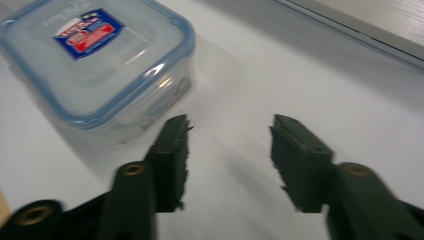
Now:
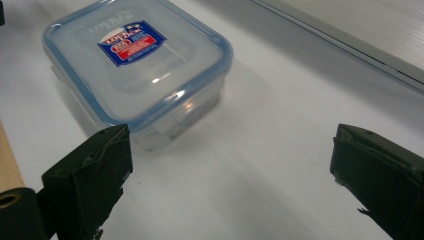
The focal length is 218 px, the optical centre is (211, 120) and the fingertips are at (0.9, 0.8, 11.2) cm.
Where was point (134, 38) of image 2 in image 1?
[92, 28]
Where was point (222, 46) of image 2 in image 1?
[183, 28]
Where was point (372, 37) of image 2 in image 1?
[345, 5]
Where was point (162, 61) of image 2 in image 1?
[121, 50]
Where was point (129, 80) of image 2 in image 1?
[88, 73]
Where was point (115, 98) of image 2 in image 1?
[75, 93]
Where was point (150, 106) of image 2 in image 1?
[111, 98]
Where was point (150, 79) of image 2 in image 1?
[110, 70]
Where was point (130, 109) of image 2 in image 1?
[91, 103]
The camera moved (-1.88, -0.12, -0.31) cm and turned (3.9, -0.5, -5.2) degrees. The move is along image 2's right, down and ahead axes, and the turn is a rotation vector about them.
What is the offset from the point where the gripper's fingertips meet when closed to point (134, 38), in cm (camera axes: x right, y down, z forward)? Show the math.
Same point in image 1: (92, 28)
Lens distortion: small
With the camera's turn undone = (92, 28) rotated by (-3.9, 0.5, 5.2) degrees = (106, 35)
Parallax in x = 106 - 134 = -28 px
Pixels from centre = 106 - 211 = -105 px
Depth = (focal length * move right - pixels from centre * move ahead) / parallax = (218 * (-1.88) - (-105) * (-0.31)) / (-28) = (-409.84 - 32.55) / (-28) = -442.39 / (-28) = 15.8 cm
Right of the camera = (x - centre x) * depth / focal length = (134 - 211) * 15.8 / 218 = -5.6 cm
Down from the camera = (y - centre y) * depth / focal length = (38 - 120) * 15.8 / 218 = -5.9 cm
Offset = (right, down, depth) - fingertips = (-5.6, -5.9, 15.8) - (0.9, 0.8, 11.2) = (-6.5, -6.7, 4.6) cm
Between the fingers? no
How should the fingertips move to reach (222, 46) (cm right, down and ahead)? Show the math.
Same point in image 1: (183, 28)
Lens distortion: small
With the camera's turn undone = (183, 28) rotated by (-3.9, 0.5, 5.2) degrees = (193, 43)
Parallax in x = 193 - 222 = -29 px
Pixels from centre = 193 - 211 = -18 px
Depth = (focal length * move right - pixels from centre * move ahead) / parallax = (218 * (-1.88) - (-18) * (-0.31)) / (-29) = (-409.84 - 5.58) / (-29) = -415.42 / (-29) = 14.3 cm
Right of the camera = (x - centre x) * depth / focal length = (222 - 211) * 14.3 / 218 = 0.7 cm
Down from the camera = (y - centre y) * depth / focal length = (46 - 120) * 14.3 / 218 = -4.9 cm
Offset = (right, down, depth) - fingertips = (0.7, -4.9, 14.3) - (0.9, 0.8, 11.2) = (-0.2, -5.7, 3.1) cm
Between the fingers? no
